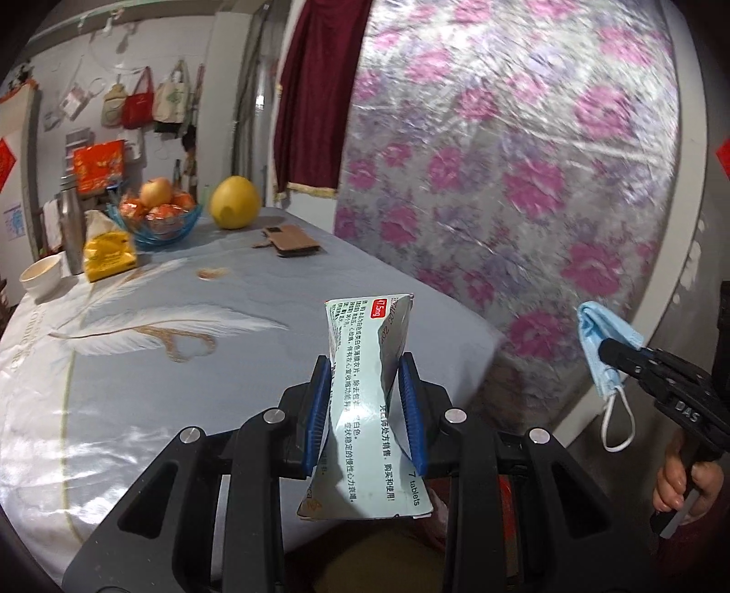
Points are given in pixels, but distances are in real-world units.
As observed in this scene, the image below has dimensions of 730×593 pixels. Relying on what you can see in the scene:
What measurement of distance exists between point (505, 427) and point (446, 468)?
1.990ft

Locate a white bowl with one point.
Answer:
(41, 274)

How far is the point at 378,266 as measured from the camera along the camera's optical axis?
0.52 m

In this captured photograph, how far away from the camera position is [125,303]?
315 mm

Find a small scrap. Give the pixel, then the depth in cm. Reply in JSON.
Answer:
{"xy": [212, 273], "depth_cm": 42.9}

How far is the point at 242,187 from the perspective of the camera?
0.60 m

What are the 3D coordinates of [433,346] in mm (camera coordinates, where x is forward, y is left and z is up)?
(327, -81, -65)

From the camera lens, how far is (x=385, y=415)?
3.42 inches

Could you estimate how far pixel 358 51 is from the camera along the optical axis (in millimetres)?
622

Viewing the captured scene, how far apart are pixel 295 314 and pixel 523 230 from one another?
41.6cm

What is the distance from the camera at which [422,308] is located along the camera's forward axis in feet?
1.33

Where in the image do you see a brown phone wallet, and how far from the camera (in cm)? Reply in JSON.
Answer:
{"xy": [292, 242], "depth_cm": 53.9}

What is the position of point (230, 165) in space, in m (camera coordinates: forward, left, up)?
(2.038, 1.171, 1.091)

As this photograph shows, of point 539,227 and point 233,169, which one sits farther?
point 233,169

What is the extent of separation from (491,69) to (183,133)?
2381 mm

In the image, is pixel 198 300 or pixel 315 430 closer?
pixel 315 430

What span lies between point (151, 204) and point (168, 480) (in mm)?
637

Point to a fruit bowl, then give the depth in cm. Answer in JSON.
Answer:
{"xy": [158, 219], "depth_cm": 45.2}

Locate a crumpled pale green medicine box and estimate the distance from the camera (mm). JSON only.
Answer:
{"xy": [365, 347], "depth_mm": 108}

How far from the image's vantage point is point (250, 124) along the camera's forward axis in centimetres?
194.9

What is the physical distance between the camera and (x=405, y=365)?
109 millimetres

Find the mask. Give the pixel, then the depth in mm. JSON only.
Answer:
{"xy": [598, 338], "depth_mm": 162}

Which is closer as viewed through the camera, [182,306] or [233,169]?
[182,306]
